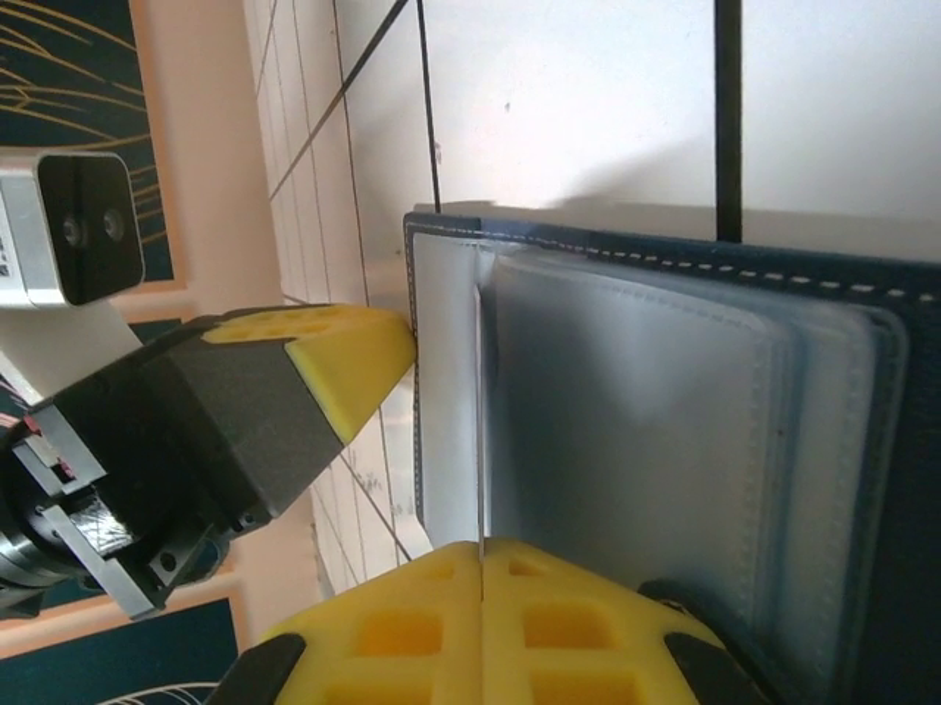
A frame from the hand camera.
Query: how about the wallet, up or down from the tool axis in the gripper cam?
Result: up
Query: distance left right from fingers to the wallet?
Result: right: 1.0 inches
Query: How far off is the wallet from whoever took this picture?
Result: 2.8 inches
